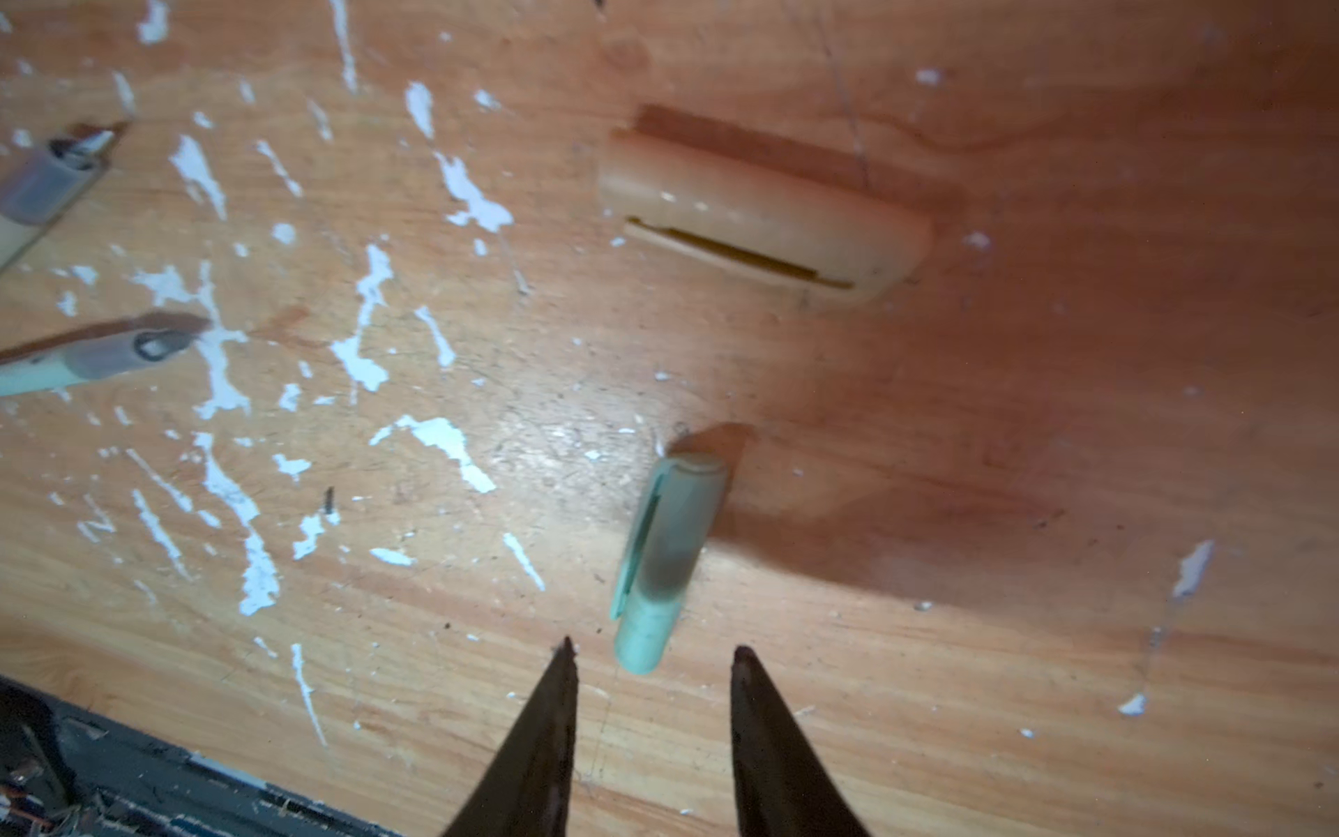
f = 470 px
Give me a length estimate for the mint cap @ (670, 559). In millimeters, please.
Roughly 56 mm at its longest.
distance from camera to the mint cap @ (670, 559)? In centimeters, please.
Around 10.7 cm.
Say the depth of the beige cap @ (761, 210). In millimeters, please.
81 mm.
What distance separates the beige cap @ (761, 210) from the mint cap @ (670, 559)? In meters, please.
Approximately 0.071 m.
